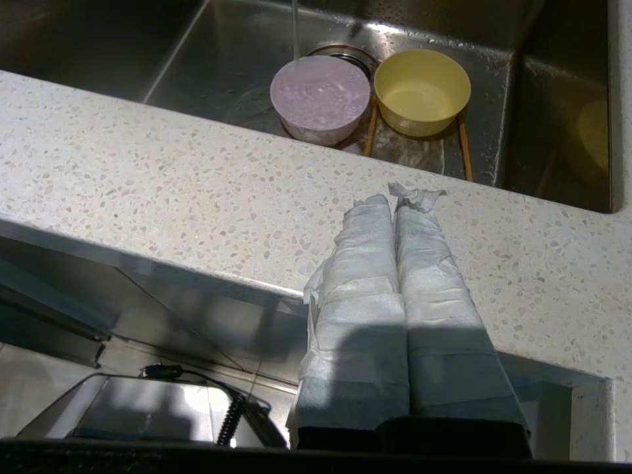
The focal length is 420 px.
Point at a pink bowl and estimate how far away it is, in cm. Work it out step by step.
Pixel: (319, 95)
Opposite edges: (269, 86), (366, 111)
Apparent span = sqrt((366 - 269)^2 + (111 - 86)^2) = 100 px
Actual span: about 12.2 cm
Distance from the camera = focal length * actual span / apparent span = 420 * 12.2 / 100 = 51.2 cm
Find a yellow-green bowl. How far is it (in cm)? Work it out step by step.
Pixel: (421, 88)
Opposite edges: (412, 49), (436, 135)
Apparent span = sqrt((436 - 412)^2 + (135 - 49)^2) = 89 px
Actual span: about 11.9 cm
Distance from the camera = focal length * actual span / apparent span = 420 * 11.9 / 89 = 56.2 cm
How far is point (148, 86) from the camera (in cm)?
56.9
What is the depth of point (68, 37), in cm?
43.9
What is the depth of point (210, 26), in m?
0.627
